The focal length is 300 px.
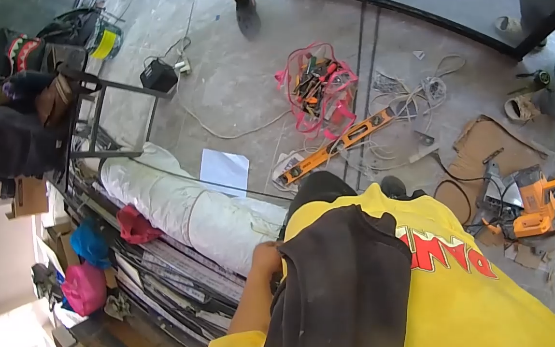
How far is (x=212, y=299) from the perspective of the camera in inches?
54.58

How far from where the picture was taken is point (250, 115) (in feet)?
4.708

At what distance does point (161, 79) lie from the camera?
153.8 cm

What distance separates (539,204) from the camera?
64.9 cm

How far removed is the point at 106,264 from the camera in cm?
165.6

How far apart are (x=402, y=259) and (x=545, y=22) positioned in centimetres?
110.8

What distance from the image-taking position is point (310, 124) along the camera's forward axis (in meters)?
1.251

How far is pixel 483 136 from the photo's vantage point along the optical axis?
102.4 cm

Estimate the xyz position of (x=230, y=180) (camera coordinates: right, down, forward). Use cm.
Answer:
(-23.3, 3.3, 145.7)

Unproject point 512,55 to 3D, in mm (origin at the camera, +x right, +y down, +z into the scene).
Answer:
(1007, -526, 918)

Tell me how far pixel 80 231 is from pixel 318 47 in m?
1.840

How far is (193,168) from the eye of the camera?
1590 mm

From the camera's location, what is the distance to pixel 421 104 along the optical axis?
1.120 meters

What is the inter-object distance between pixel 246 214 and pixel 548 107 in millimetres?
1294

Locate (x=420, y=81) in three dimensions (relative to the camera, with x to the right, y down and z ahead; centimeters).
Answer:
(59.0, -39.2, 110.2)
